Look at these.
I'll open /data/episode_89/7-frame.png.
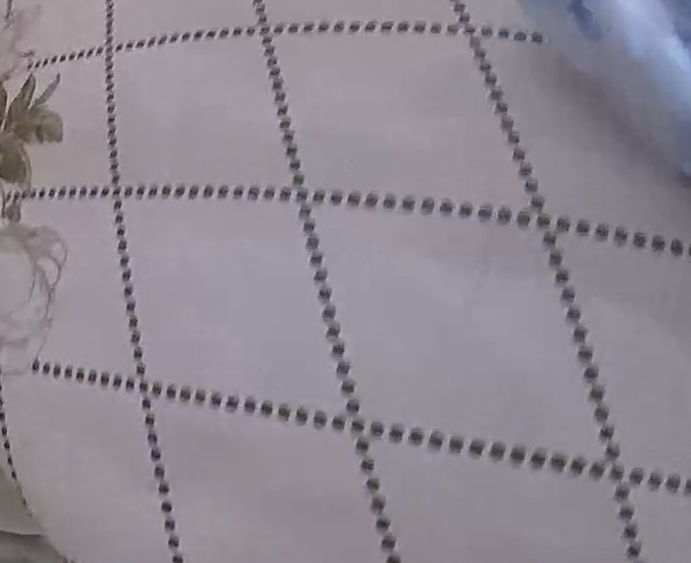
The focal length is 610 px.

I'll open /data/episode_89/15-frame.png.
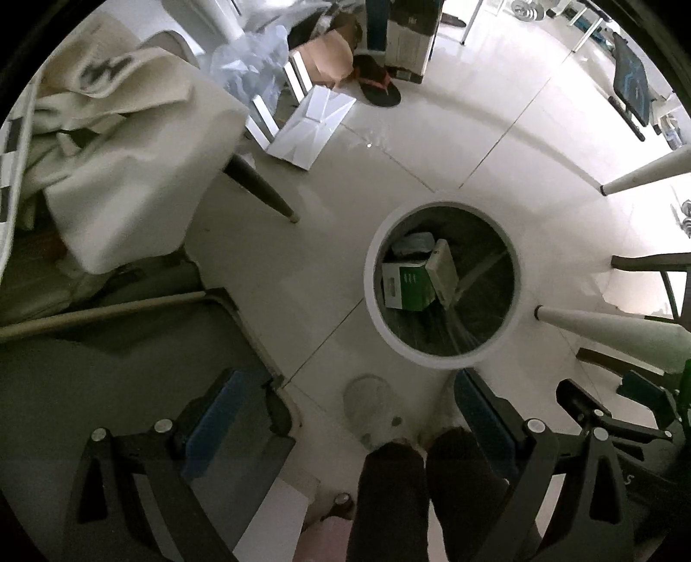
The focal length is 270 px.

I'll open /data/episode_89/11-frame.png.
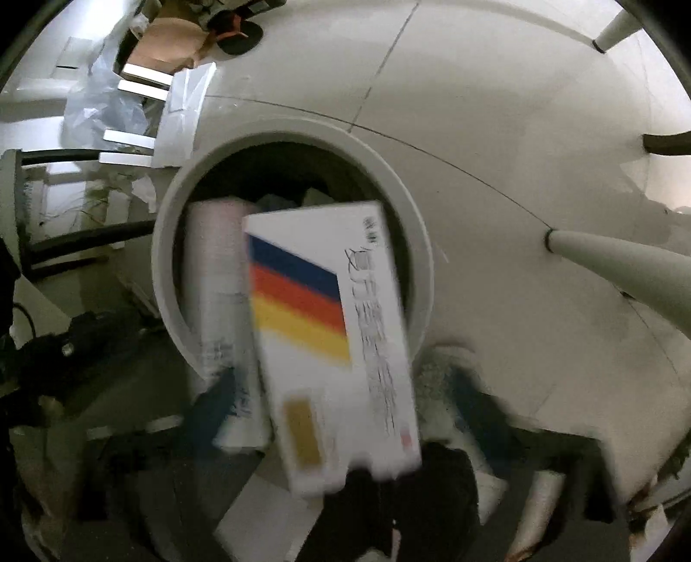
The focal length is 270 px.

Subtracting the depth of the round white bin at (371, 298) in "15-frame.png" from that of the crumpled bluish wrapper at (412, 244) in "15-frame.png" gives 0.093 meters.
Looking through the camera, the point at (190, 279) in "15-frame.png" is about 0.540 meters away.
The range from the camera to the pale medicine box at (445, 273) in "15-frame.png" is 0.460 meters.
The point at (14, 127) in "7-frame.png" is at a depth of 0.218 meters.
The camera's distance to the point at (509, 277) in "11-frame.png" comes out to 0.364 meters.
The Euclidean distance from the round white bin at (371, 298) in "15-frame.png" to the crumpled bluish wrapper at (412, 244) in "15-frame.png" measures 0.154 meters.
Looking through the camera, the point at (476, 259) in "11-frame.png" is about 0.371 meters away.
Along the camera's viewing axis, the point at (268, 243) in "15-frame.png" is 0.631 meters out.
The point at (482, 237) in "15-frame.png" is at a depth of 0.390 meters.
